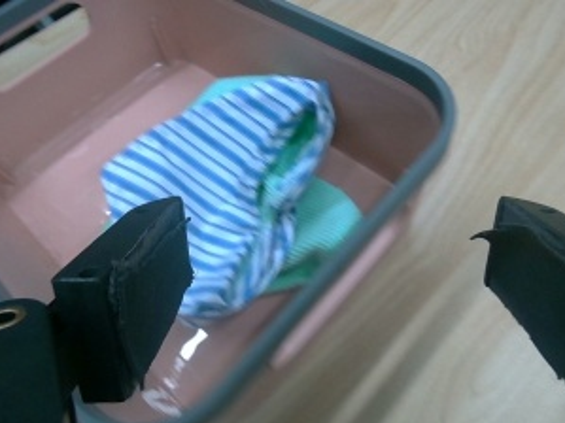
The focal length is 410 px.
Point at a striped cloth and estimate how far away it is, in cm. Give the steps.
Location: (222, 170)
Edge pixels: (187, 108), (290, 251)
Size in pixels = √((290 - 187)² + (251 - 108)²) = 176 px
Physical size ≈ 9.8 cm
Distance = focal length × physical size / size in pixels = 410 × 9.8 / 176 = 22.8 cm
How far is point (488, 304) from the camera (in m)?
0.221
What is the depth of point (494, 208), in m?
0.248
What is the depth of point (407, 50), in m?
0.321
